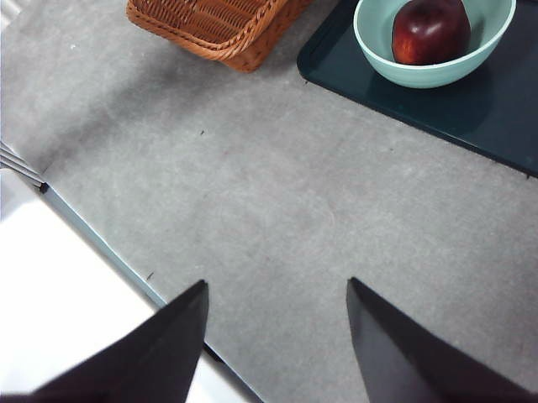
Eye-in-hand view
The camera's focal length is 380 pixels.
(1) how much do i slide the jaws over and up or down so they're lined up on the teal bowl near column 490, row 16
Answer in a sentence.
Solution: Move 17.3 centimeters right and 10.0 centimeters up.
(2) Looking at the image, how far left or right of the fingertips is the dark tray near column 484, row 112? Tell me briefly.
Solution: About 17.1 centimeters right.
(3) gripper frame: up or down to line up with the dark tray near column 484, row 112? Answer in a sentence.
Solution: Go up.
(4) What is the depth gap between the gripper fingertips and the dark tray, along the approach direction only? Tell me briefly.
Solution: Roughly 21.3 centimeters ahead of the tips.
